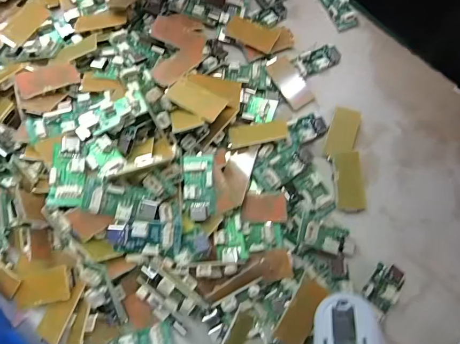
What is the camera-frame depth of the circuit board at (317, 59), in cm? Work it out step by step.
Edge pixels: (297, 68), (339, 51)
Physical size parallel to the image plane ≈ 2.7 cm
Size in pixels = √((339 − 297)² + (68 − 51)²) = 45 px
Focal length ≈ 350 px
Depth = focal length × physical size ÷ size in pixels = 350 × 2.7 ÷ 45 = 21.0 cm
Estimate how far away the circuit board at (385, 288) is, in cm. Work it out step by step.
Edge pixels: (397, 266), (373, 305)
Physical size parallel to the image plane ≈ 2.1 cm
Size in pixels = √((397 − 373)² + (305 − 266)²) = 46 px
Depth = focal length × physical size ÷ size in pixels = 350 × 2.1 ÷ 46 = 16.0 cm
